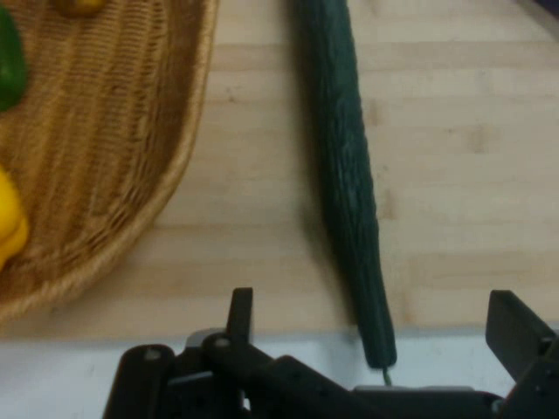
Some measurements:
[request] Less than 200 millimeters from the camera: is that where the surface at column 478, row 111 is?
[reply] no
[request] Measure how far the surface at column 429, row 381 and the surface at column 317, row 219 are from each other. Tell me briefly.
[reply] 123 millimeters
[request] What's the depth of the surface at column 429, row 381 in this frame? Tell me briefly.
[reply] That's 327 millimeters.
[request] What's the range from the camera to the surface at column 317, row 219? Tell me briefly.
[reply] Depth: 359 millimeters.
